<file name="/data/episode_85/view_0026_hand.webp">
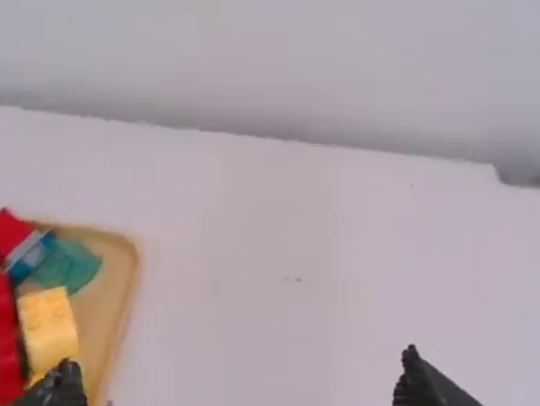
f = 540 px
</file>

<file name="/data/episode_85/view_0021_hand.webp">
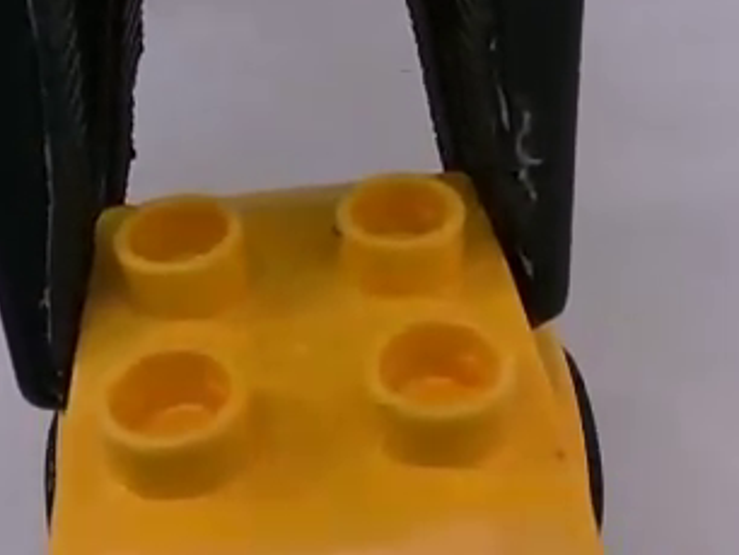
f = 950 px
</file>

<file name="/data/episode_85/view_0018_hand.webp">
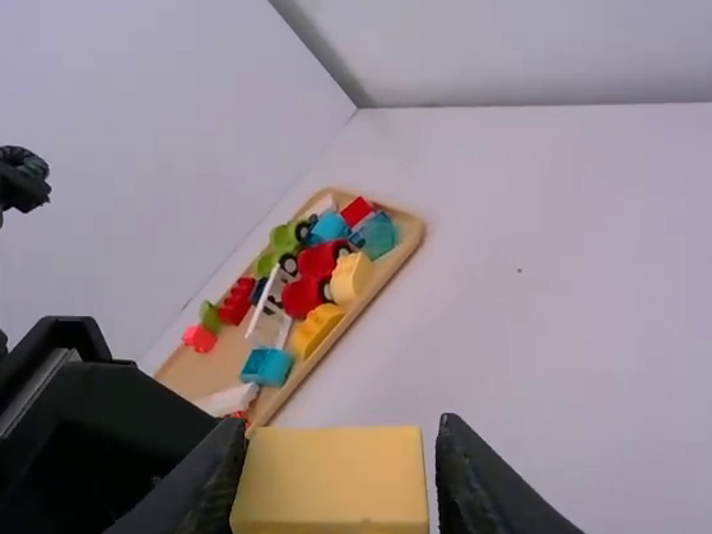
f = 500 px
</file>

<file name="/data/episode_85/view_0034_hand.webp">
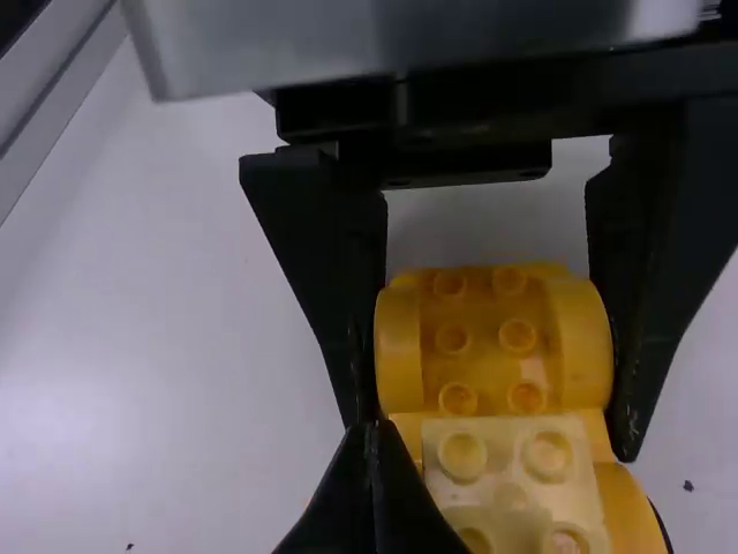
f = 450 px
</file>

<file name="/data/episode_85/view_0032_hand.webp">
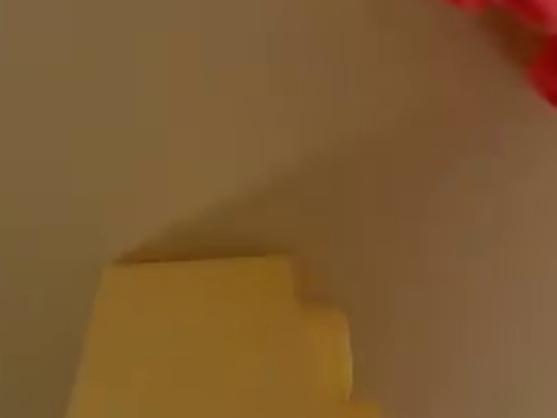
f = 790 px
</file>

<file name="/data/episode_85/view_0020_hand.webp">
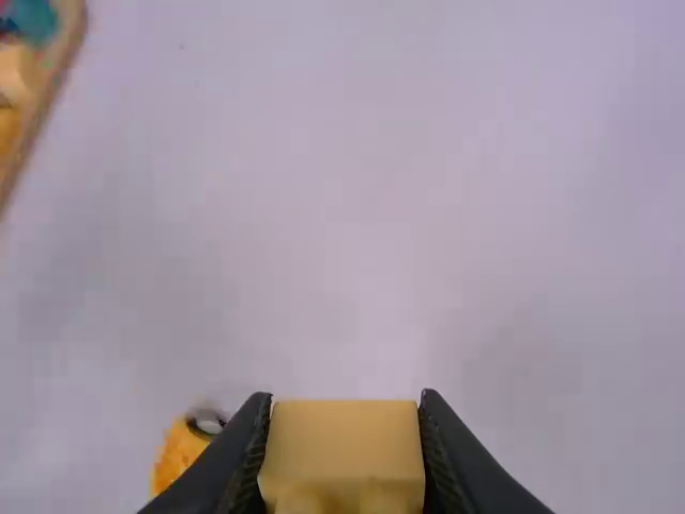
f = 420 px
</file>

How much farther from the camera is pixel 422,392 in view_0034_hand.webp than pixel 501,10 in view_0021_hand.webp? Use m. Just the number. 0.02
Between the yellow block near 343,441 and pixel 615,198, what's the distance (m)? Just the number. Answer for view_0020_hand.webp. 0.21
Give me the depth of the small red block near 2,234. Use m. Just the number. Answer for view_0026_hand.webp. 0.38
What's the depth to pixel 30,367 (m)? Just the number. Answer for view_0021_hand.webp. 0.07
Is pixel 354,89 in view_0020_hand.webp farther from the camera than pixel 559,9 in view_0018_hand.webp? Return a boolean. false
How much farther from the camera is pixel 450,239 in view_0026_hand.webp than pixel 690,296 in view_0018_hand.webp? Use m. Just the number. 0.18
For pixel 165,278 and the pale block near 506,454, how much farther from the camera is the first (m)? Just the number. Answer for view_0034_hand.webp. 0.09
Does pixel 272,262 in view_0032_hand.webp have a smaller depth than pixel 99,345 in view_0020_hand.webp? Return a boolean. true
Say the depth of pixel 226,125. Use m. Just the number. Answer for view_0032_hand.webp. 0.08
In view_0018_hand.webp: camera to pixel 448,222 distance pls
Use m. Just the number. 0.49
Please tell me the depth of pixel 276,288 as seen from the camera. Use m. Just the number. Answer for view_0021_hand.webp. 0.07
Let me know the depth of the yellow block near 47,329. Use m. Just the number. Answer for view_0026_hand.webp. 0.34
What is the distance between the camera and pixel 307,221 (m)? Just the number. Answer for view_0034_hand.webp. 0.10
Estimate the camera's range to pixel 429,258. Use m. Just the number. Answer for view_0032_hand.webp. 0.09
